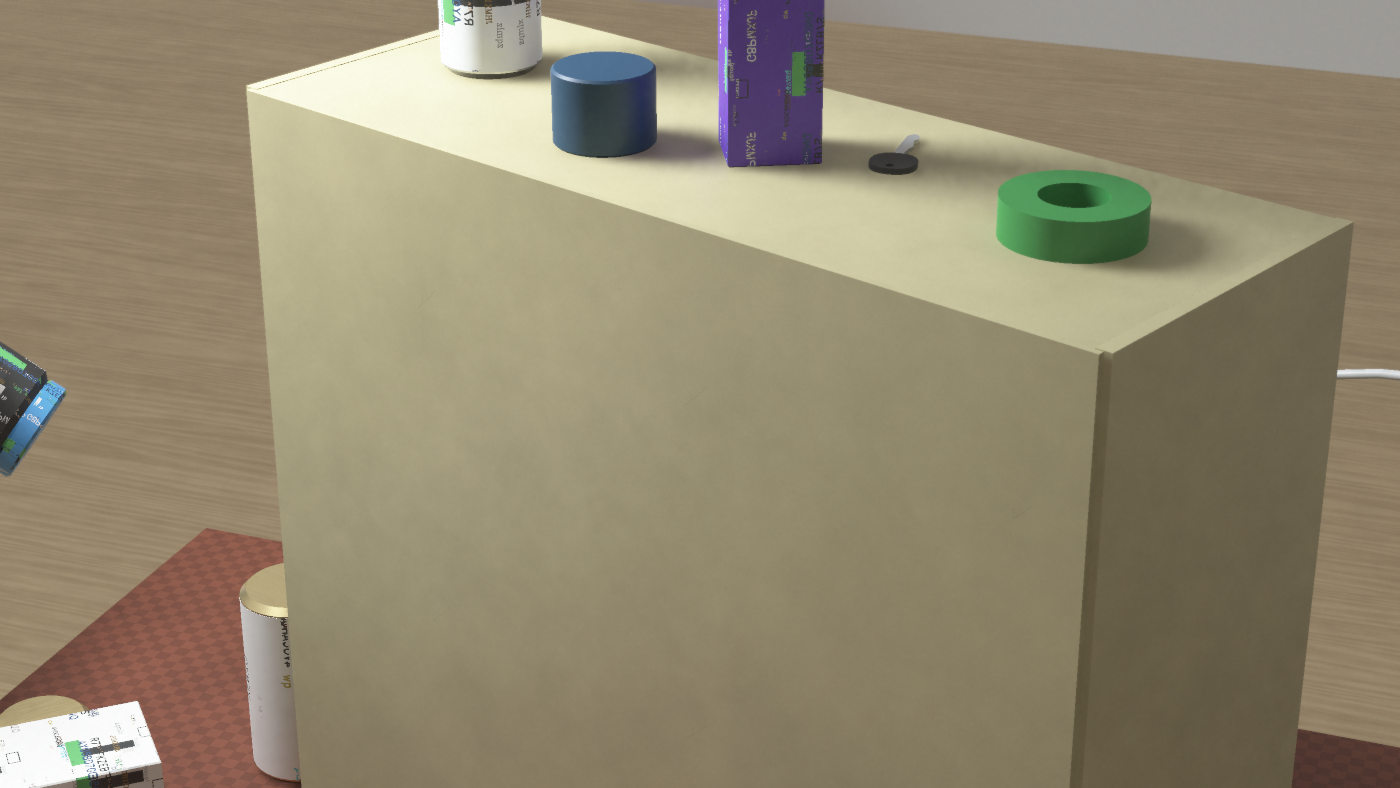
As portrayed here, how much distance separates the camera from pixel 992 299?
104.4 centimetres

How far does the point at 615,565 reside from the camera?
4.025 feet

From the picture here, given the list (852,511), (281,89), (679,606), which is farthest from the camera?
(281,89)

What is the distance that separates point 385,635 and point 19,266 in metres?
3.471

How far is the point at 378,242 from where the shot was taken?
4.169 feet

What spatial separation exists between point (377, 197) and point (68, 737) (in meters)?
0.327

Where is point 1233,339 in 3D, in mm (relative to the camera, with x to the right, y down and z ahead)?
(224, -23, 1067)

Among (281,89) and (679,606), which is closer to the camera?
(679,606)

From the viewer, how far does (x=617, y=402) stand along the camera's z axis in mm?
1189

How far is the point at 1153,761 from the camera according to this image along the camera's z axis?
1120 millimetres

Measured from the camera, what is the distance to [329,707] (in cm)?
143.2

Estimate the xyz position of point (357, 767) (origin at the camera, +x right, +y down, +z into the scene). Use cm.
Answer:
(-19.3, 21.0, 143.2)

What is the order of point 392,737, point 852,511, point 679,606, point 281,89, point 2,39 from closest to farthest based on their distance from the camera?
point 852,511 < point 679,606 < point 281,89 < point 392,737 < point 2,39

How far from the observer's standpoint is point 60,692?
1.645 meters

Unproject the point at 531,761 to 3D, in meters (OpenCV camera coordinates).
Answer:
(-0.088, 0.191, 1.322)

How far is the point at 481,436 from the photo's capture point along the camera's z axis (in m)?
1.264

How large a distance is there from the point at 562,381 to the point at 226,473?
2.742 m

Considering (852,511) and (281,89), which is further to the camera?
(281,89)

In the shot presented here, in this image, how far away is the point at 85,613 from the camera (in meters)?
3.477

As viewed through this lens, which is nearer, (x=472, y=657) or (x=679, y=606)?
(x=679, y=606)

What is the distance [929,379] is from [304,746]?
0.560m

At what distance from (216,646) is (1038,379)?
84.0cm

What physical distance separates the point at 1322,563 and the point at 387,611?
2.471m
